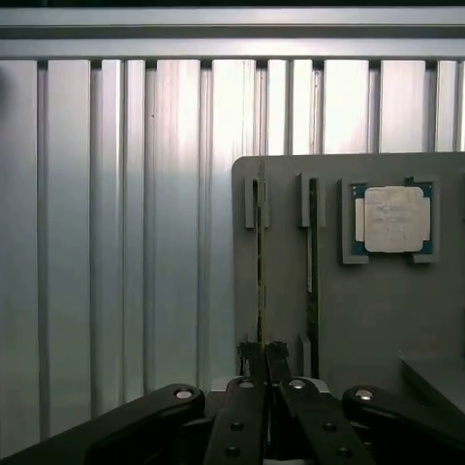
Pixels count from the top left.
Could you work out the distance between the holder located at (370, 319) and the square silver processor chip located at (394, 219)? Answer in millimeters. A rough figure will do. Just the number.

71

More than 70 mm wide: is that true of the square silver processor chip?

no

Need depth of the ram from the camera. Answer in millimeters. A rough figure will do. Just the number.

265

